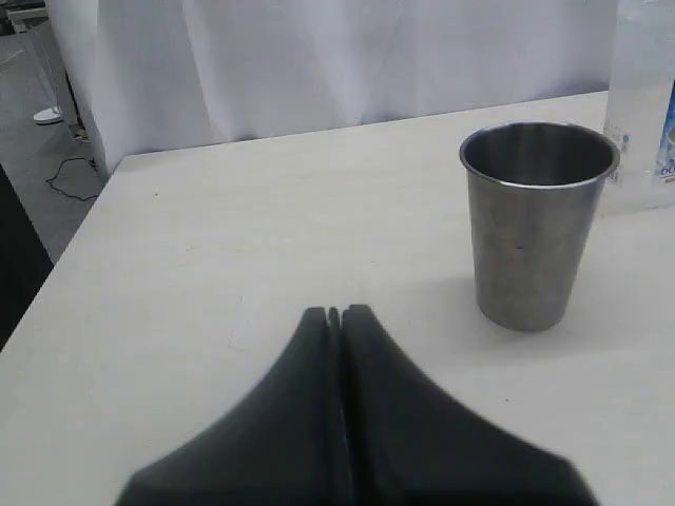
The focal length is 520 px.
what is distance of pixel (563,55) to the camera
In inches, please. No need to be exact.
26 inches
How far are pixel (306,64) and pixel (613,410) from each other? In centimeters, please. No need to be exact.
49 centimeters
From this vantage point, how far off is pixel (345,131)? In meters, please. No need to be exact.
0.67 meters
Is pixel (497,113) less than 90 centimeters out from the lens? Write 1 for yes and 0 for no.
1
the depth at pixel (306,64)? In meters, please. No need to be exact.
0.63 meters
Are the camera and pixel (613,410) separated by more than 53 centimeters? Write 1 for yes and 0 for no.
0
